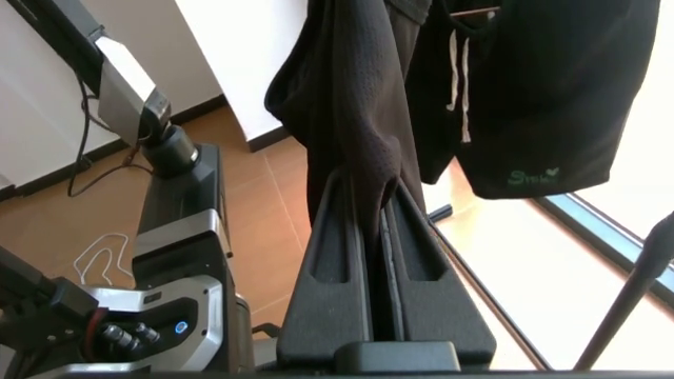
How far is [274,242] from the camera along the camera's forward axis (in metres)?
1.498

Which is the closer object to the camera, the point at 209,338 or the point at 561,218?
the point at 209,338

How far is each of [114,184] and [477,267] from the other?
89.10 inches

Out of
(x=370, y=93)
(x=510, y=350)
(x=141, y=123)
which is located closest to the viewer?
(x=370, y=93)

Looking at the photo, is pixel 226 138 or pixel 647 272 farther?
pixel 226 138

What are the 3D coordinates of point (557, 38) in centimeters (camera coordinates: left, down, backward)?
(-30.3, -20.7, -44.9)

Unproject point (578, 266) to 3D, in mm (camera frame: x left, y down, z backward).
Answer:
(-804, 241, -1095)

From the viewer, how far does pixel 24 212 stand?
2.366 m

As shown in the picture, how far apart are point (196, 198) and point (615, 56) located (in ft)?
2.148

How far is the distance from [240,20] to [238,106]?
439 mm

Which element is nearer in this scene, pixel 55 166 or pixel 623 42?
pixel 623 42

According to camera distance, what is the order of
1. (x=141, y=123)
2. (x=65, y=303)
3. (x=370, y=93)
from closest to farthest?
1. (x=370, y=93)
2. (x=65, y=303)
3. (x=141, y=123)

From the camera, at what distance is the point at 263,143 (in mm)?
2001

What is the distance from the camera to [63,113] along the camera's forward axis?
7.320 feet

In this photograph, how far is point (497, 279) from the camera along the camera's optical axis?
1152mm

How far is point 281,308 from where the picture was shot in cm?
126.4

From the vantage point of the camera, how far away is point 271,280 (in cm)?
136.2

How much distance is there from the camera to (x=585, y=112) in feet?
1.654

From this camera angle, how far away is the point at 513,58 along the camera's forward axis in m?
0.483

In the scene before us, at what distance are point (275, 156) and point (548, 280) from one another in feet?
4.626

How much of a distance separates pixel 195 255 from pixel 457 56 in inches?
19.45

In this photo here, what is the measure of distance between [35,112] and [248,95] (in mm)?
1499

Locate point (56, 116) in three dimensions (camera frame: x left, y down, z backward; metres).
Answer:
(1.815, -0.505, -2.231)
